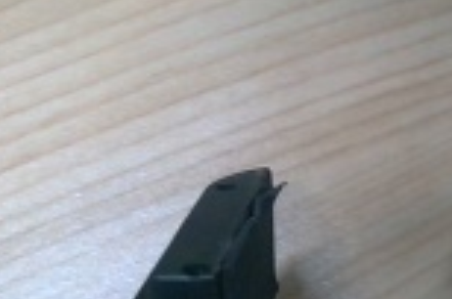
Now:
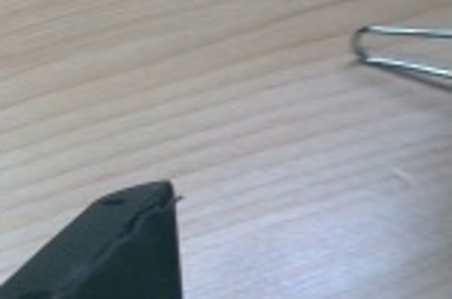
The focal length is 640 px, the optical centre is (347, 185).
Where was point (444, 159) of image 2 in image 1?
[401, 104]
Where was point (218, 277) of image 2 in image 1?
out of view
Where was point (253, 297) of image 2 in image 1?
out of view
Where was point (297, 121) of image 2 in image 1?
[193, 70]
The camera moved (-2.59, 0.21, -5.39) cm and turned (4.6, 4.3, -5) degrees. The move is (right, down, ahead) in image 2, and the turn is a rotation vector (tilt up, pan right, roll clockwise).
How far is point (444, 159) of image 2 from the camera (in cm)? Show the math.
Same point in image 1: (401, 104)
Lens distortion: small
Corrected for the turn = (401, 104) rotated by (-4.6, -4.3, 5) degrees = (357, 159)
Shift in x = 357 − 444 = -87 px
Pixels from centre = 357 − 347 = 10 px
Depth = (focal length × move right − pixels from centre × move ahead) ÷ shift = (640 × (-2.59) − 10 × (-5.39)) ÷ (-87) = (-1657.6 − (-53.9)) ÷ (-87) = -1603.7 ÷ (-87) = 18.4 cm
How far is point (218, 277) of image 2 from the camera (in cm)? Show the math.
Same point in image 1: out of view, so can't triangulate
Depth by eye ≈ 15.5 cm
